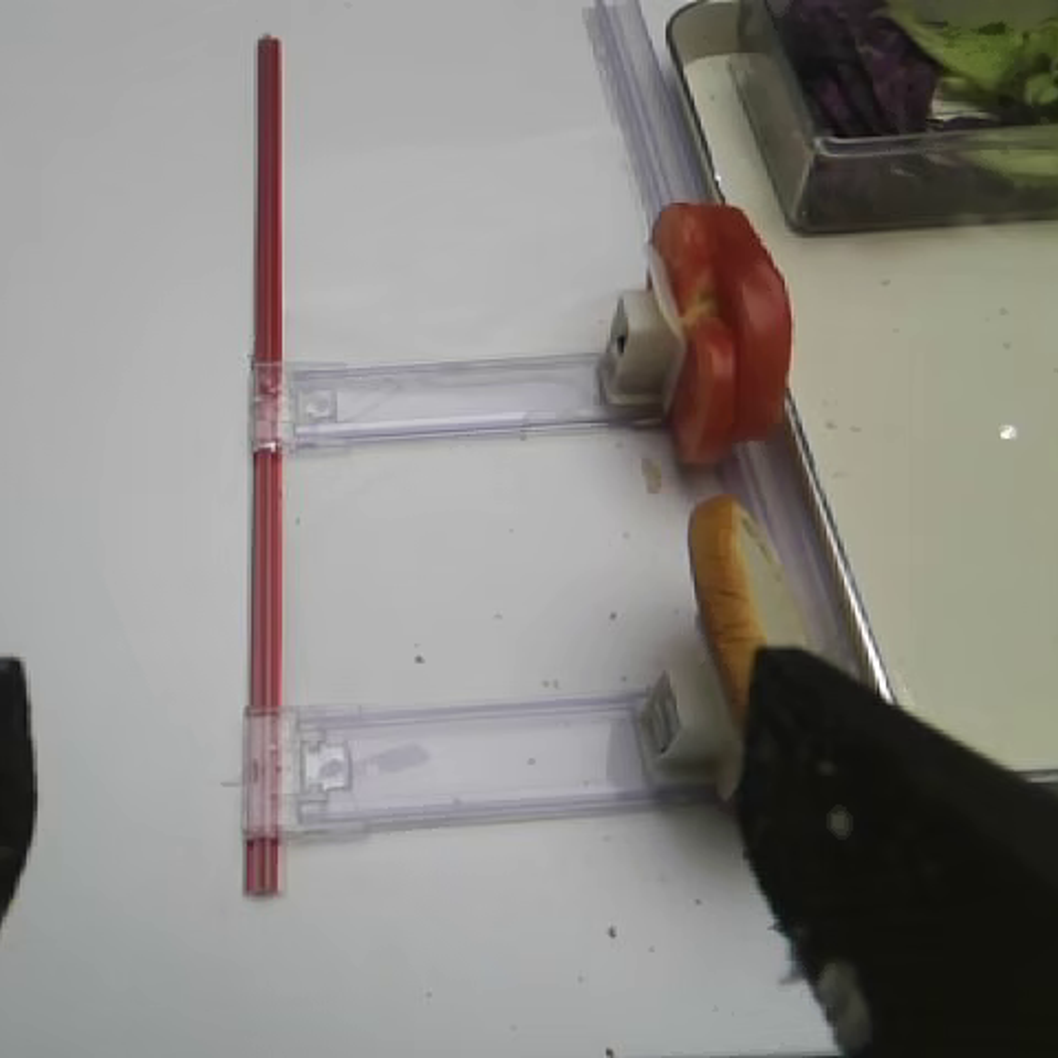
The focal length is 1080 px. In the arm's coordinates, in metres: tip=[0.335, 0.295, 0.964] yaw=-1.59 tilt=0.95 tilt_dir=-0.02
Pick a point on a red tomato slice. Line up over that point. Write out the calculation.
Red tomato slice: pixel (704, 397)
Spot straight below the gripper: (379, 999)
Offset right in the image ≈ 0.106 m
Offset up in the image ≈ 0.168 m
Image right, in the arm's axes = (cos(yaw), sin(yaw)) = (cos(-1.59), sin(-1.59)) = (-0.019, -1.000)
Image up, in the arm's axes = (-sin(yaw), cos(yaw)) = (1.000, -0.019)
Move = offset right × image right + offset up × image up = 0.106 × (-0.019, -1.000) + 0.168 × (1.000, -0.019) = (0.166, -0.109) m
Target = tip + move = (0.335, 0.295) + (0.166, -0.109) = (0.501, 0.186) m
Length of the move = √(0.166² + (-0.109)²) = 0.199 m
Already lined up (within 0.02 m)? 0.199 ≥ 0.02, so no
